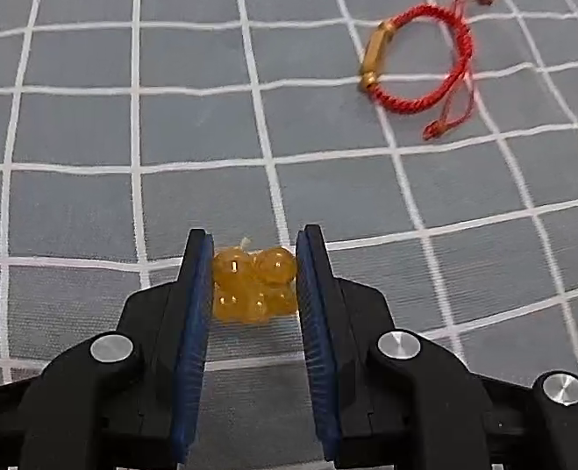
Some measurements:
[request] What distance is the spot at pixel [553, 218] from the camera at? Measure in cm. Return JSON.
[reply] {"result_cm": 20.3}
[request] What distance is the spot at pixel [464, 387] from the camera at? Measure in cm. Return JSON.
[reply] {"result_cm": 7.3}
[request] What distance is the spot at pixel [45, 348] from the camera at? Measure in cm. Return JSON.
[reply] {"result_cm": 16.1}
[request] What distance is the spot at pixel [499, 19] from the camera at? Measure in cm. Return JSON.
[reply] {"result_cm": 25.3}
[request] What distance is the spot at pixel [290, 352] from the camera at? Measure in cm. Return JSON.
[reply] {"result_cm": 17.3}
